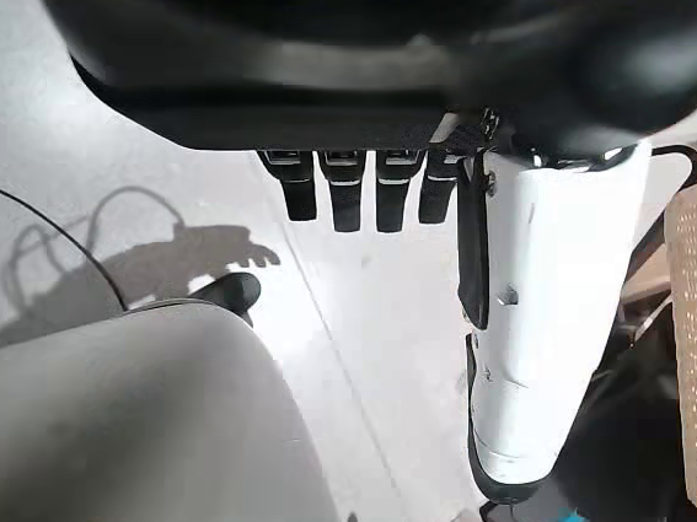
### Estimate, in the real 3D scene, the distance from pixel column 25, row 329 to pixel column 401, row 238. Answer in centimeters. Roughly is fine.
51 centimeters

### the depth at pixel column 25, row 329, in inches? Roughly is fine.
20 inches

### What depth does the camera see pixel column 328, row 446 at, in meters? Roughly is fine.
0.64 meters

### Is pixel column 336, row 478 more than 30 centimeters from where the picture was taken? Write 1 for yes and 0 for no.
1

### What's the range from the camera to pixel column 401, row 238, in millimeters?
667 millimeters

